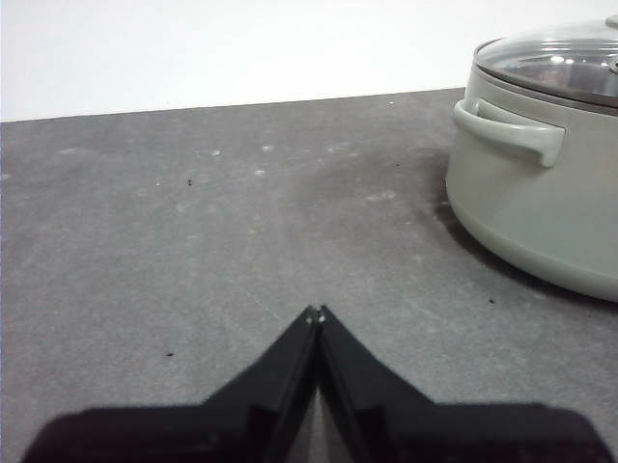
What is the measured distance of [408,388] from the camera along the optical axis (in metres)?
0.083

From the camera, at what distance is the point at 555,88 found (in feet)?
0.845

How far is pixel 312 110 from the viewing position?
0.684 m

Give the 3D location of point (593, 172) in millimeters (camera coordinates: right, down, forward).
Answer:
(158, -34, 251)

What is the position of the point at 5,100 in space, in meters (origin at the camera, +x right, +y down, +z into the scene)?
(-0.460, -0.195, 0.648)

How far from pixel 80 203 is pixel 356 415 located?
43.9 centimetres

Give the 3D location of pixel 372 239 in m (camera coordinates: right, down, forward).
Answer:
(0.048, 0.006, 0.377)

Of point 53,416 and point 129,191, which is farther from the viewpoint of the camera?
point 129,191

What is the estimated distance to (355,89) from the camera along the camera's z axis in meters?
0.750

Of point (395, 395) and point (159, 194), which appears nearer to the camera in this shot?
point (395, 395)

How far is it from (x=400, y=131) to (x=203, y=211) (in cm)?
30.7

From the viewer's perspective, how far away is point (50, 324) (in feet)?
0.968

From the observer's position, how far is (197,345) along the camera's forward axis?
27.7 cm

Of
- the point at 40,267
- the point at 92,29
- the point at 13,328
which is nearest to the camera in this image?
the point at 13,328

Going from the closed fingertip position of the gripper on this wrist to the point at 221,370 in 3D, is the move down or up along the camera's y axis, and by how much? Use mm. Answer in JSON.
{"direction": "down", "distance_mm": 56}

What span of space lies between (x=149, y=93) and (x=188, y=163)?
9.50 inches

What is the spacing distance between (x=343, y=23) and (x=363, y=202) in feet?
1.288

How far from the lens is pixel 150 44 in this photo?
65.0 centimetres

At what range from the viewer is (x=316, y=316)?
0.123 metres

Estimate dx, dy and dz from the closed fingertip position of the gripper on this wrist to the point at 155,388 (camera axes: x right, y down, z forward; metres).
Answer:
(-0.091, 0.062, 0.119)

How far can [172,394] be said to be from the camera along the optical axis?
0.248 m

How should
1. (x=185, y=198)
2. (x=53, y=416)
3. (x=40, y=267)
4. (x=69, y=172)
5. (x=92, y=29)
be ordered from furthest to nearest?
(x=92, y=29) > (x=69, y=172) > (x=185, y=198) > (x=40, y=267) > (x=53, y=416)

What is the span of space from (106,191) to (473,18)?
0.630m

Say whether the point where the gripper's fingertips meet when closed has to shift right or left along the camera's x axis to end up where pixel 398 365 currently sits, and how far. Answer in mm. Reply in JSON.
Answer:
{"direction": "right", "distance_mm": 49}

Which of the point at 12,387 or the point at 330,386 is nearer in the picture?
the point at 330,386

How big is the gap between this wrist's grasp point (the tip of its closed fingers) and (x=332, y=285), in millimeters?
193

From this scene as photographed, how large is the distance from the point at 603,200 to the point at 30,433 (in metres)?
0.339
